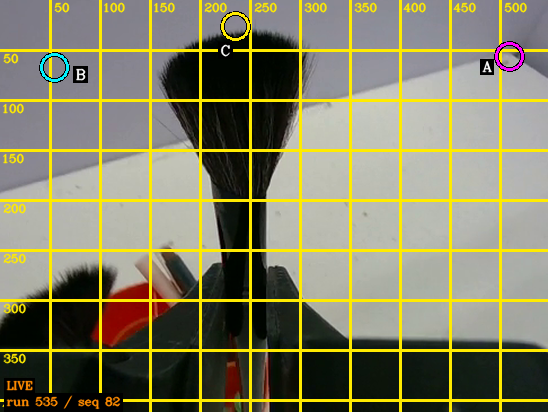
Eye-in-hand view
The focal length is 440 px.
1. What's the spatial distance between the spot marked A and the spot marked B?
Estimated: 80.6cm.
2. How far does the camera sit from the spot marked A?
The spot marked A sits about 86.1cm away.
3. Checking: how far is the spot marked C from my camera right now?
Approximately 51.3cm.
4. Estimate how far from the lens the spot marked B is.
The spot marked B sits about 43.3cm away.
